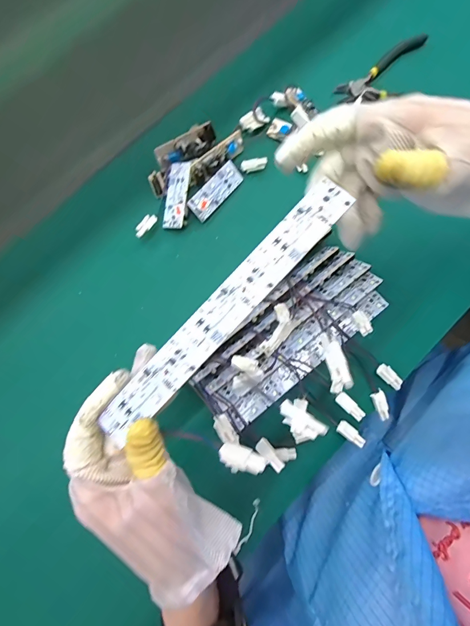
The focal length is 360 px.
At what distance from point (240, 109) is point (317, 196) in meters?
0.33

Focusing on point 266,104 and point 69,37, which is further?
point 69,37

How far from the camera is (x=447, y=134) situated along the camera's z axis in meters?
0.20

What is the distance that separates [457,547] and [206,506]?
14.9 centimetres

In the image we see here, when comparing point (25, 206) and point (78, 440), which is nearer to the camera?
point (78, 440)

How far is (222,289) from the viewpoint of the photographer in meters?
0.21

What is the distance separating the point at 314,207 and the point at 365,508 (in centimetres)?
21.3

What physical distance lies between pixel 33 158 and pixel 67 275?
17.1cm

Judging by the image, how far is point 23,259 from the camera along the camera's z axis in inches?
18.66

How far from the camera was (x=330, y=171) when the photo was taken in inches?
9.40

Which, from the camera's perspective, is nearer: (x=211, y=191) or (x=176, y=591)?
(x=176, y=591)

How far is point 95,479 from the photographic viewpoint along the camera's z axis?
19.9 centimetres

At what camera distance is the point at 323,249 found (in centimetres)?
34.7

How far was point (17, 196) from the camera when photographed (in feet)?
1.60

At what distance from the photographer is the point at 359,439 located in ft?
1.03

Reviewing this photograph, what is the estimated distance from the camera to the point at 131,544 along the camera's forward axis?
0.653 ft

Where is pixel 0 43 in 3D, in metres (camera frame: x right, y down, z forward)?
(-0.305, -0.351, 0.464)

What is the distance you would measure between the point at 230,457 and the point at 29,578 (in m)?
0.49

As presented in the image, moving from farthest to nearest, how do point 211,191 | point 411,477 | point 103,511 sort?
point 211,191 → point 411,477 → point 103,511

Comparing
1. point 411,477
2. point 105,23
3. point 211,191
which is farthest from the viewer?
point 105,23

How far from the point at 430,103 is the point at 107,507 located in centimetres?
29.2

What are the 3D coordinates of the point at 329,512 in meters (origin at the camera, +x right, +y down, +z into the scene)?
(0.082, 0.175, 0.311)

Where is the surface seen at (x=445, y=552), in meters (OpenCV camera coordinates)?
(0.122, 0.138, 0.206)
